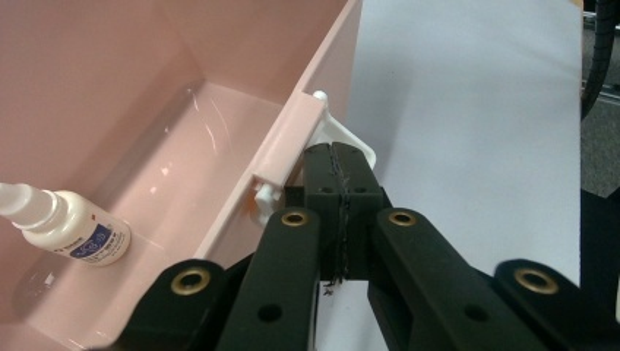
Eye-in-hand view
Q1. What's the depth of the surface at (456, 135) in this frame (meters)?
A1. approximately 0.246 m

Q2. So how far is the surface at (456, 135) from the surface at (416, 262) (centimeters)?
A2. approximately 21.3 cm

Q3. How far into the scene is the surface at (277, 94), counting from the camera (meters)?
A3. approximately 0.252 m

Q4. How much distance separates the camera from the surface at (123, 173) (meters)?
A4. approximately 0.231 m

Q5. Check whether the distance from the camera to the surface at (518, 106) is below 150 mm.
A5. no

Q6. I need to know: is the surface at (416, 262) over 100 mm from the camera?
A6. no

